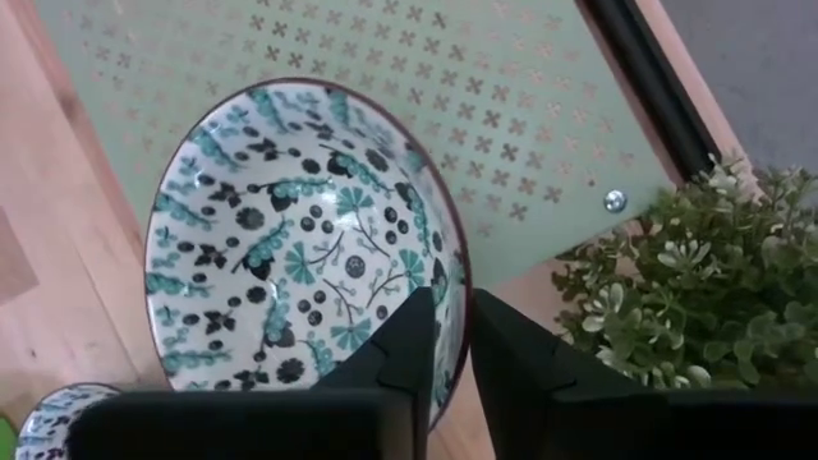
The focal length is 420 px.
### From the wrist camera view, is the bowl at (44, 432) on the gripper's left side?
Yep.

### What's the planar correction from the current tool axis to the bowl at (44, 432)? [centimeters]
You'd move 27.4 centimeters left and 18.3 centimeters down.

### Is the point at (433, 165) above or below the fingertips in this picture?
In the picture, the point at (433, 165) is above the fingertips.

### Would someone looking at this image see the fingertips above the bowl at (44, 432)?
Yep.

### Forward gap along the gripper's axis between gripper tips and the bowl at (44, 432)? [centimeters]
It's 13.1 centimeters.

